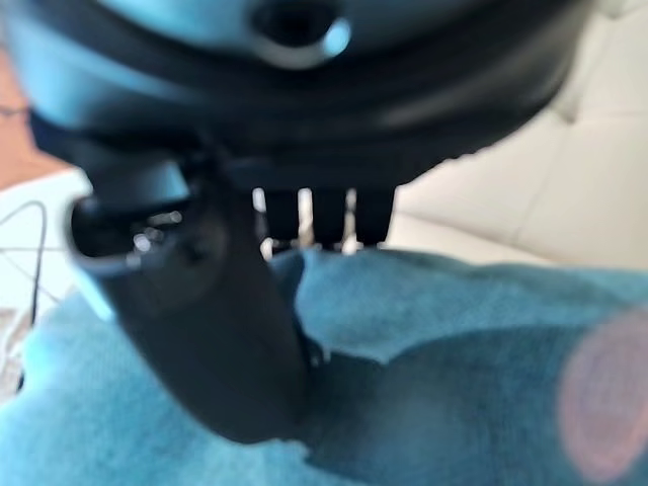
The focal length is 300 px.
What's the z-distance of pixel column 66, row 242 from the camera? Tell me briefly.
From the viewpoint of this photo, pixel column 66, row 242 is 5.9 cm away.
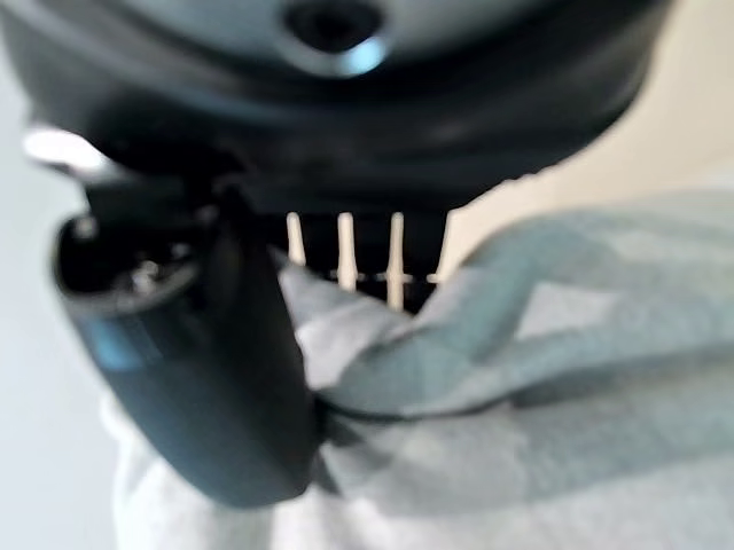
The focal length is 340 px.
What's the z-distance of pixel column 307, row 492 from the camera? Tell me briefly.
From the viewpoint of this photo, pixel column 307, row 492 is 9.9 cm away.
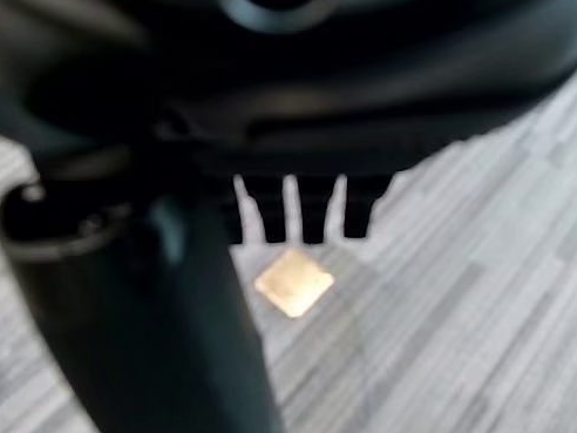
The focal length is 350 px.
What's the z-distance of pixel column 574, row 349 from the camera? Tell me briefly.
From the viewpoint of this photo, pixel column 574, row 349 is 56.6 cm away.
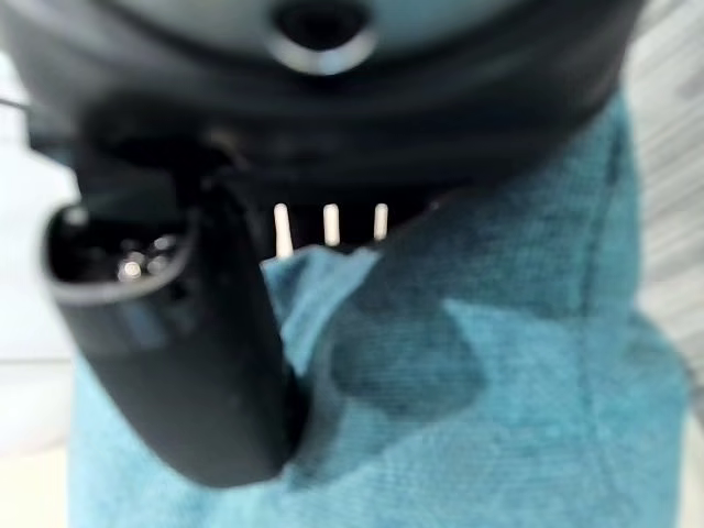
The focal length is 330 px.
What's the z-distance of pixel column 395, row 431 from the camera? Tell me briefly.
From the viewpoint of this photo, pixel column 395, row 431 is 8.2 cm away.
